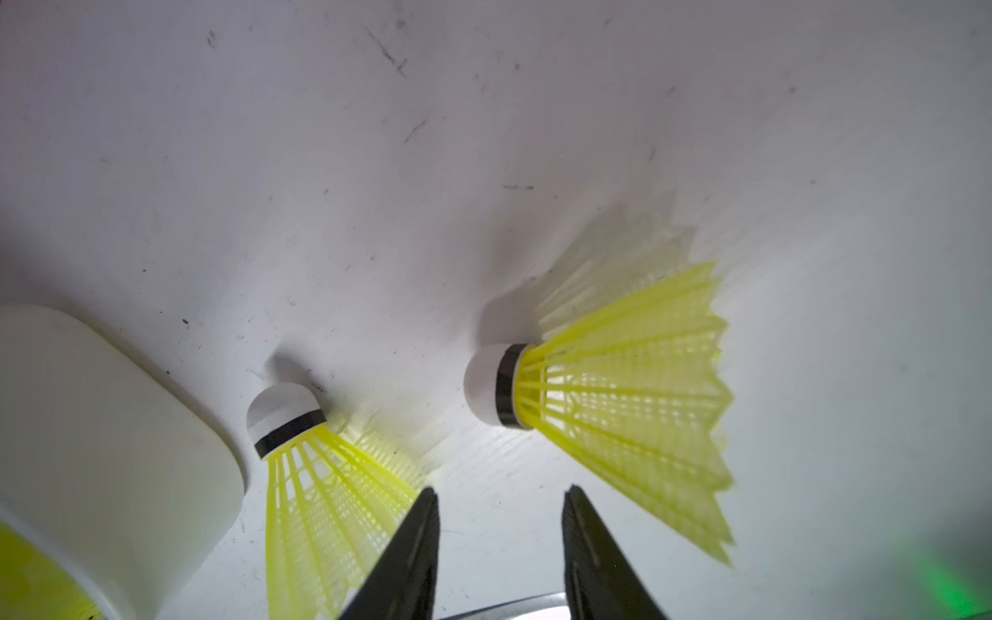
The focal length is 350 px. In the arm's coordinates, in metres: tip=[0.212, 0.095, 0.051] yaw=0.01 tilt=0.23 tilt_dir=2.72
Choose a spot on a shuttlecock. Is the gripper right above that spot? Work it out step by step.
Shuttlecock: pixel (339, 500)
Going straight down, the gripper lands at: (520, 405)
Gap right in the picture ≈ -0.063 m
Gap up in the picture ≈ -0.029 m
Picture right, in the arm's axes = (cos(yaw), sin(yaw)) = (cos(0.01), sin(0.01)) = (1.000, 0.010)
Picture up, in the arm's axes = (-sin(yaw), cos(yaw)) = (-0.010, 1.000)
Move = gap right × picture right + gap up × picture up = -0.063 × (1.000, 0.010) + (-0.029) × (-0.010, 1.000) = (-0.063, -0.030) m
Target = tip + move = (0.212, 0.095) + (-0.063, -0.030) = (0.149, 0.065) m
Distance to move = √((-0.063)² + (-0.030)²) = 0.070 m
Lined up (within 0.02 m)? 0.070 ≥ 0.02, so no
